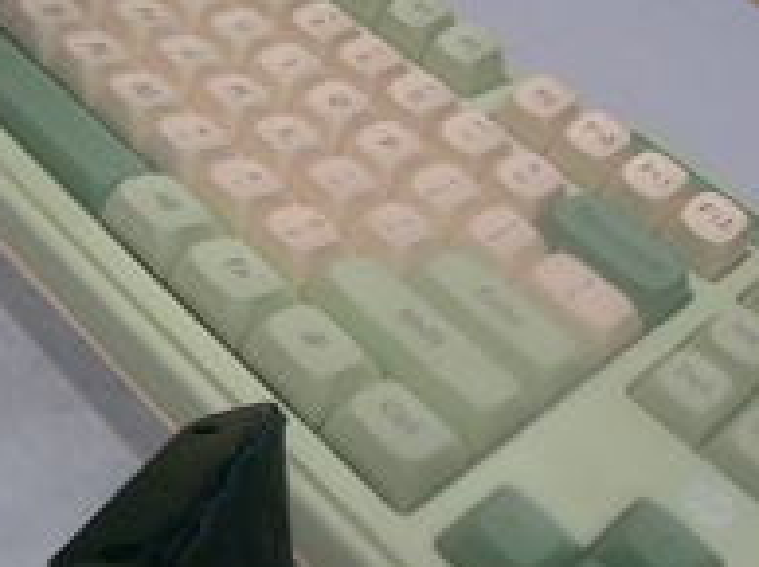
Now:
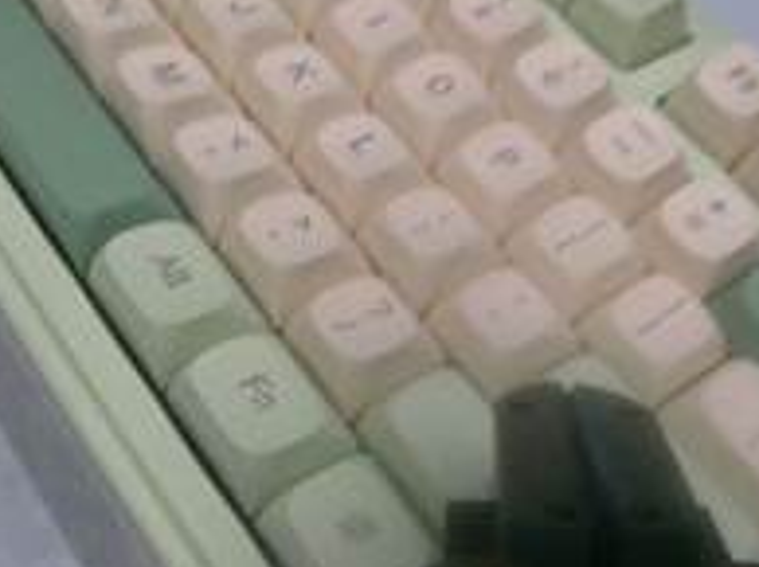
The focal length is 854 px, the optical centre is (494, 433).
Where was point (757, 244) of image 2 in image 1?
[562, 189]
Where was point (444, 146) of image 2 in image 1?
[344, 135]
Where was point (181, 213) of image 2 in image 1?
[163, 173]
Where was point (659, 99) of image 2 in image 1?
[490, 114]
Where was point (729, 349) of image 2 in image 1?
[550, 248]
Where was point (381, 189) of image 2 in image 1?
[304, 158]
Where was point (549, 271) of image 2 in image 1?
[425, 206]
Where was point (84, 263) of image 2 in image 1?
[97, 205]
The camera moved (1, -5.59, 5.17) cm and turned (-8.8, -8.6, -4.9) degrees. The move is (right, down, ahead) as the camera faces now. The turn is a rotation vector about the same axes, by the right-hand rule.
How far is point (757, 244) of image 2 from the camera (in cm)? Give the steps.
Match in image 1: (562, 189)
Lens distortion: small
Corrected for the turn = (562, 189) rotated by (8.8, 8.6, 4.9) degrees = (730, 44)
Shift in y = 44 − 244 = -200 px
Pixels from centre = 44 − 433 = -389 px
Depth = (focal length × move down − pixels from centre × move ahead) ÷ shift = (854 × (-5.59) − (-389) × 5.17) ÷ (-200) = (-4773.86 − (-2011.13)) ÷ (-200) = -2762.73 ÷ (-200) = 13.8 cm
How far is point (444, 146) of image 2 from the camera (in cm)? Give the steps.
Match in image 1: (344, 135)
Lens distortion: small
Corrected for the turn = (344, 135) rotated by (8.8, 8.6, 4.9) degrees = (501, -24)
Shift in y = -24 − 146 = -170 px
Pixels from centre = -24 − 433 = -457 px
Depth = (focal length × move down − pixels from centre × move ahead) ÷ shift = (854 × (-5.59) − (-457) × 5.17) ÷ (-170) = (-4773.86 − (-2362.69)) ÷ (-170) = -2411.17 ÷ (-170) = 14.2 cm
